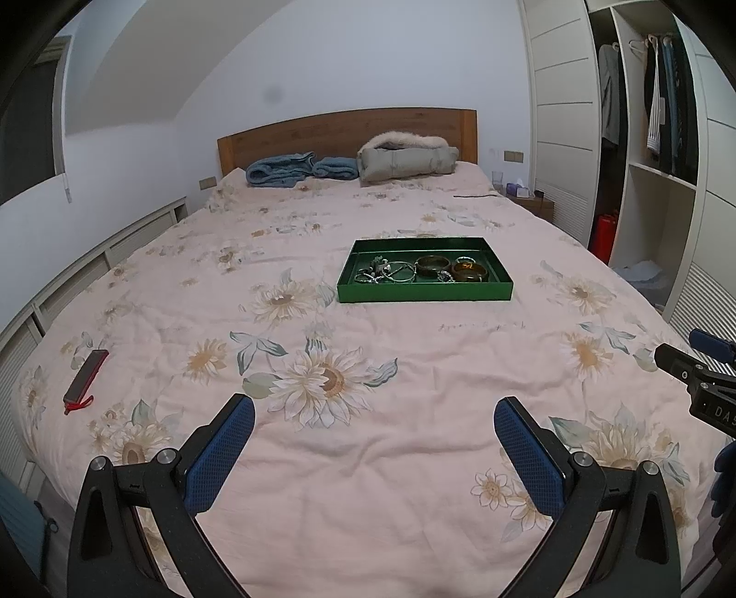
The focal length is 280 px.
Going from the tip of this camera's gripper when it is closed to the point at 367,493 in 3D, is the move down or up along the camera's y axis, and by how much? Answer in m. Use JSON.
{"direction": "down", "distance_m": 0.127}

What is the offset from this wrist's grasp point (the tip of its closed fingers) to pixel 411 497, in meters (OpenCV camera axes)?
(0.033, 0.128, 0.080)

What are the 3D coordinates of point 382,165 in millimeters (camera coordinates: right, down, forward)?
(40, -753, 1310)

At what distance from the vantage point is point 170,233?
1.070 meters

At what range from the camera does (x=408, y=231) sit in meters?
0.743

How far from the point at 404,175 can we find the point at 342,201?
1.402ft

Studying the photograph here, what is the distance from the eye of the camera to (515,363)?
0.328 m

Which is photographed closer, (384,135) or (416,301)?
(416,301)

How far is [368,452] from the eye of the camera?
0.825 ft

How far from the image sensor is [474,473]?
0.221m

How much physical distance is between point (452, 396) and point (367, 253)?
0.424m

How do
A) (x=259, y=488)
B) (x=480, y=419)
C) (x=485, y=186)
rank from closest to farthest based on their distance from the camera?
(x=259, y=488) < (x=480, y=419) < (x=485, y=186)

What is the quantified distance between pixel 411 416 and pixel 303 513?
147 mm

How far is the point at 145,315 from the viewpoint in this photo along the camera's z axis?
493mm

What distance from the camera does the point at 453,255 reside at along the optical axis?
0.598 m

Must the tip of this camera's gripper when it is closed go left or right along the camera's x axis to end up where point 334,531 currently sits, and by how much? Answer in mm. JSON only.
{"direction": "left", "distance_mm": 34}

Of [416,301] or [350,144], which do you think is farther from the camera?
[350,144]

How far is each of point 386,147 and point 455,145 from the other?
0.559 metres

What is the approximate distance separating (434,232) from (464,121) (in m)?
1.387

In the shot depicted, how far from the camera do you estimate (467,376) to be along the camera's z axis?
320 millimetres

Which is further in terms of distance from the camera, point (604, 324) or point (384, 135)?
point (384, 135)

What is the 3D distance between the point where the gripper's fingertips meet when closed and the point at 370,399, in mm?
183

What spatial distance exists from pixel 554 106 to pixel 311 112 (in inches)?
64.22

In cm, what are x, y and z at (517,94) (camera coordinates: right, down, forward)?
(102.4, -157.0, 138.7)

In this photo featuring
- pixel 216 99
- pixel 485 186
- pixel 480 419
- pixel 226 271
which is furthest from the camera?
pixel 216 99

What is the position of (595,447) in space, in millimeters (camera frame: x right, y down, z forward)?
(234, 142, 207)

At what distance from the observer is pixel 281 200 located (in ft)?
4.335
